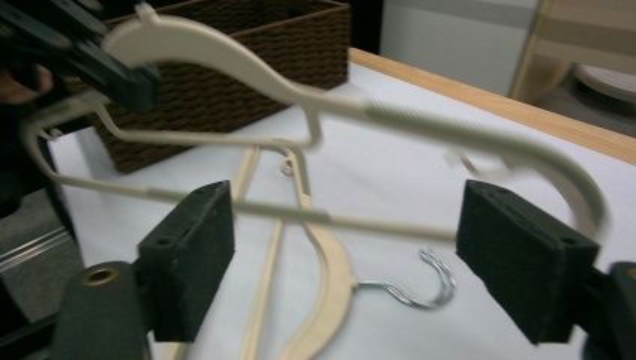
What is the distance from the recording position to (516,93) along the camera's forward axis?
4.566 ft

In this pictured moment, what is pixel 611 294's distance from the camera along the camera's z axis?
6.0 centimetres

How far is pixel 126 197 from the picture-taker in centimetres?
37.3

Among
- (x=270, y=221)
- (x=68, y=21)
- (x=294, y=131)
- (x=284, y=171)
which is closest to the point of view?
(x=68, y=21)

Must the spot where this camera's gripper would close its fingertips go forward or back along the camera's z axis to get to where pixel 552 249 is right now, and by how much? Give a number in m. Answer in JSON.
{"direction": "back", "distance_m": 0.047}

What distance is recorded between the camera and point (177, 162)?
0.415 meters

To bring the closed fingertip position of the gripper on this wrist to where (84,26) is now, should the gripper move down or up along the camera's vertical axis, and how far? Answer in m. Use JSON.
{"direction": "up", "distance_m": 0.097}

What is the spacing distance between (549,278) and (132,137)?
40.6 cm

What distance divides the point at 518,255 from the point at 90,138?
0.561m

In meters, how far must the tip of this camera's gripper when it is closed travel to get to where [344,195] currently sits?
0.234

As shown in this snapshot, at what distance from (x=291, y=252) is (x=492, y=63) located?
4.785ft

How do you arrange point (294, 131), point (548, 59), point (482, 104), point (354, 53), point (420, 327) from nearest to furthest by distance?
point (420, 327) → point (294, 131) → point (482, 104) → point (354, 53) → point (548, 59)

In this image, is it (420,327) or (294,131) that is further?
(294,131)

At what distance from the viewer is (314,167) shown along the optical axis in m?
0.386

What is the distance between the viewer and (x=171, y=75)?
37.3 centimetres

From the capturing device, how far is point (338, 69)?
1.708ft

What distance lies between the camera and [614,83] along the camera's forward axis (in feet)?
4.741

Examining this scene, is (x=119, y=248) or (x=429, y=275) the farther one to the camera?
(x=119, y=248)

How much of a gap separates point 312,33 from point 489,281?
44.4 centimetres

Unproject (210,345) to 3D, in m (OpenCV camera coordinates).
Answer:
(-0.078, 0.121, 0.237)

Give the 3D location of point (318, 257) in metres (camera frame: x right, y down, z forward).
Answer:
(0.001, 0.069, 0.290)

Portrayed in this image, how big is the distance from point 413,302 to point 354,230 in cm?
7.9

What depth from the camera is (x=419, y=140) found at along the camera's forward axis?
0.410m

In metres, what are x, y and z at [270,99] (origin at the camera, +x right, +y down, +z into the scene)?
(-0.067, -0.115, 0.468)

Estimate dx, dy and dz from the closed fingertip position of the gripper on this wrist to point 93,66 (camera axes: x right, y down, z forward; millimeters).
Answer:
(-129, -67, 61)

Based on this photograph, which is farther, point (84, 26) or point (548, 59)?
point (548, 59)

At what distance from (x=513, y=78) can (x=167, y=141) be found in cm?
144.4
